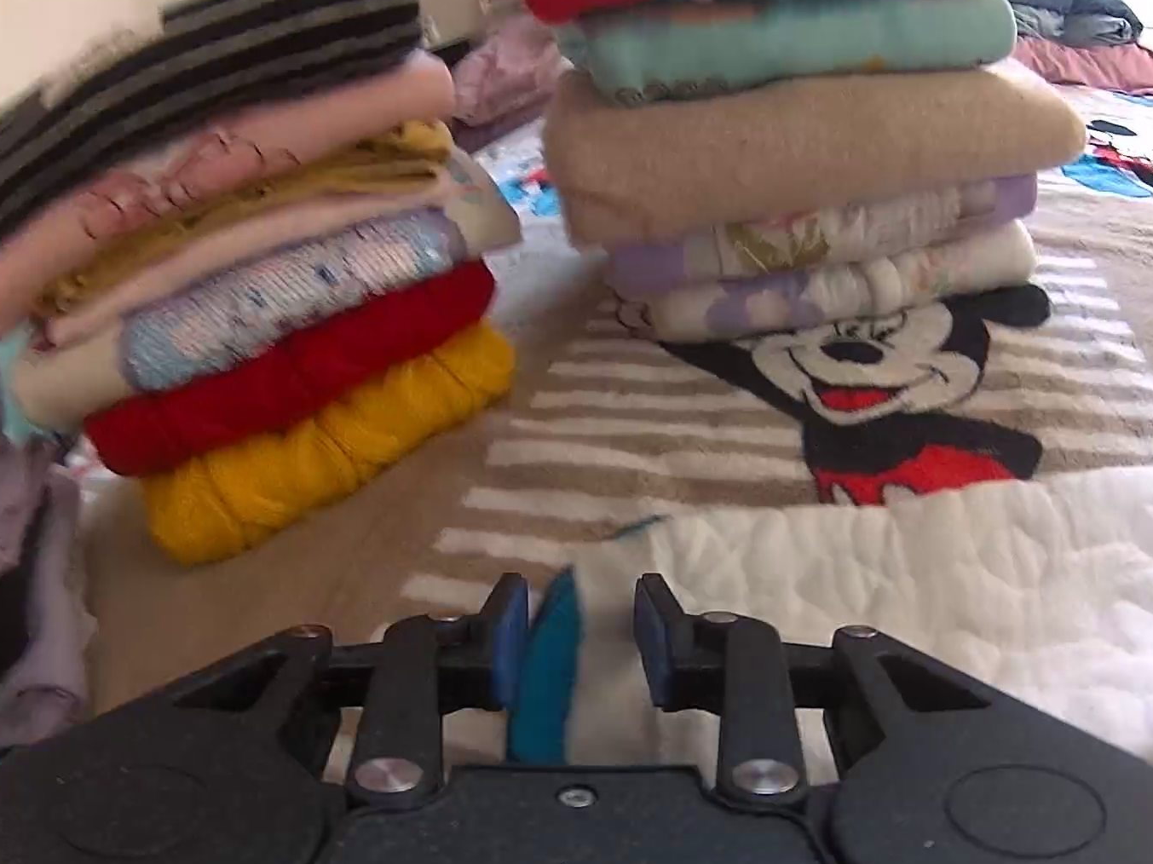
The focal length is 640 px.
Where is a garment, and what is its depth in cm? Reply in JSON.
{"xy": [226, 502], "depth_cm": 24.1}
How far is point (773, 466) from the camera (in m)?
0.217
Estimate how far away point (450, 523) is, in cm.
23.9
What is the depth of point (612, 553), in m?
0.179
